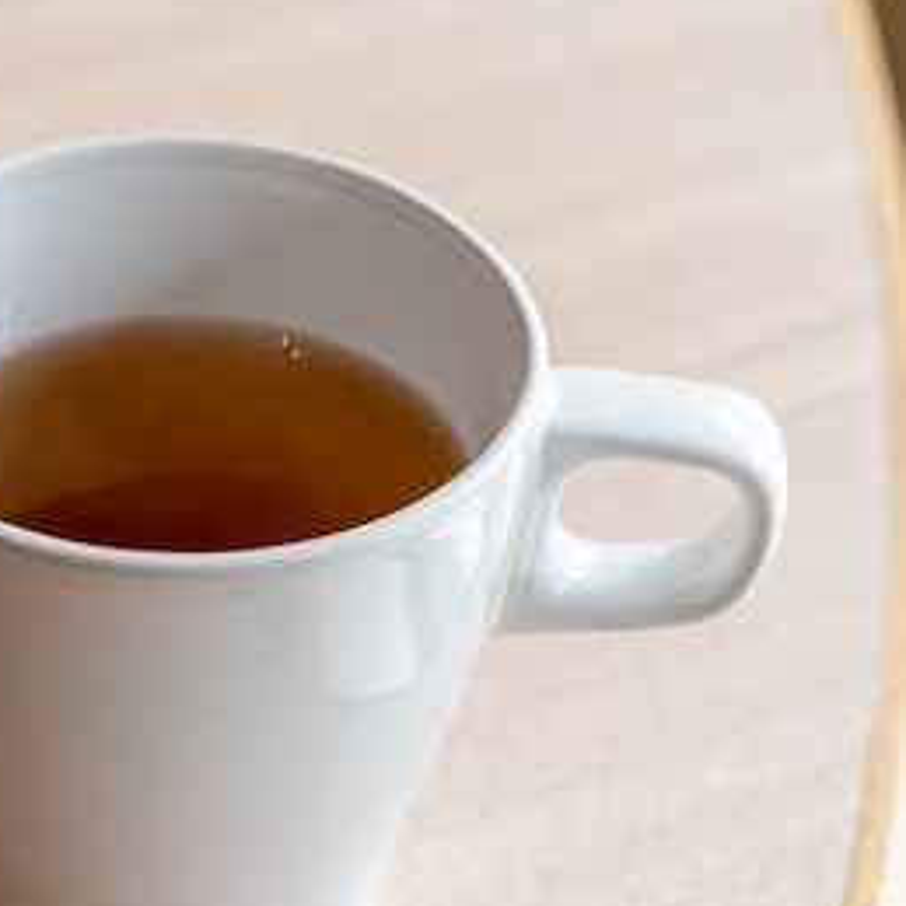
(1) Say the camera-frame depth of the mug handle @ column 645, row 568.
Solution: 542 mm
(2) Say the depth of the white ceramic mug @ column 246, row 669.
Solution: 499 mm
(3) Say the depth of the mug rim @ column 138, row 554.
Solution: 492 mm
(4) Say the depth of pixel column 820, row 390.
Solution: 666 mm
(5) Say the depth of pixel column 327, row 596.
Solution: 496 mm
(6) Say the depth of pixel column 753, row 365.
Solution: 674 mm
